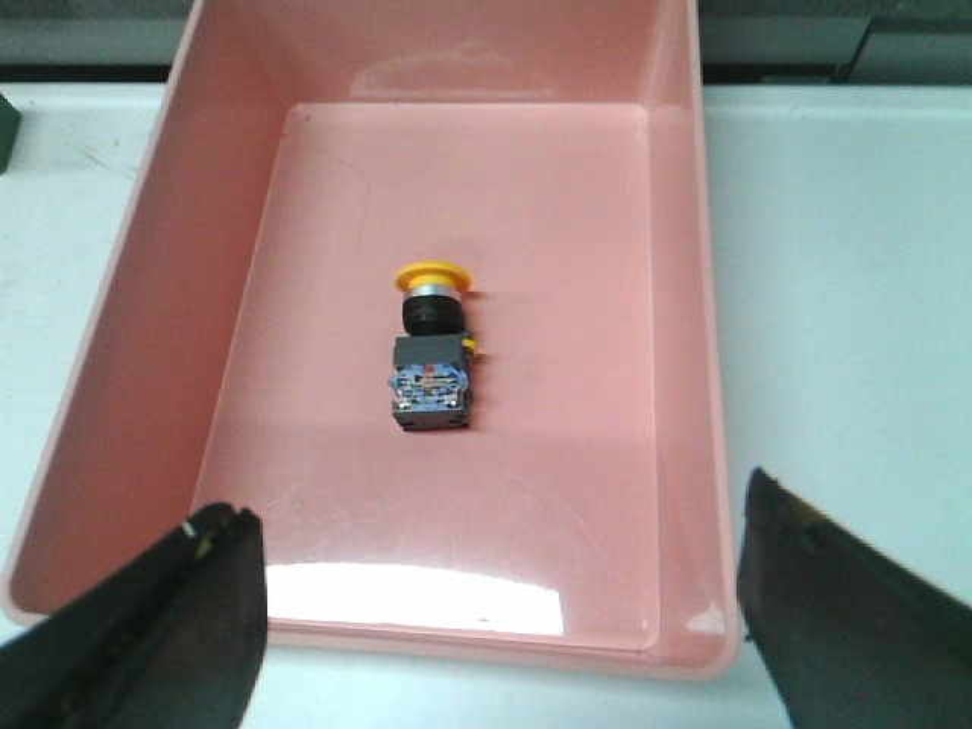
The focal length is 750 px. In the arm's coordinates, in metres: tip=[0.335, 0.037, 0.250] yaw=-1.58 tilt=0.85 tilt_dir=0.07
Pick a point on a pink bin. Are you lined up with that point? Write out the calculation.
Pink bin: at (345, 140)
Spot straight below the gripper: (539, 652)
Error right in the image ~ -0.103 m
Error up in the image ~ 0.291 m
Image right, in the arm's axes = (cos(yaw), sin(yaw)) = (cos(-1.58), sin(-1.58)) = (-0.009, -1.000)
Image up, in the arm's axes = (-sin(yaw), cos(yaw)) = (1.000, -0.009)
Move = error right * image right + error up * image up = -0.103 * (-0.009, -1.000) + 0.291 * (1.000, -0.009) = (0.292, 0.100) m
Target = tip + move = (0.335, 0.037) + (0.292, 0.100) = (0.627, 0.137) m
Length of the move = sqrt(0.292**2 + 0.100**2) = 0.309 m
Lined up (within 0.02 m)? 0.309 >= 0.02, so no
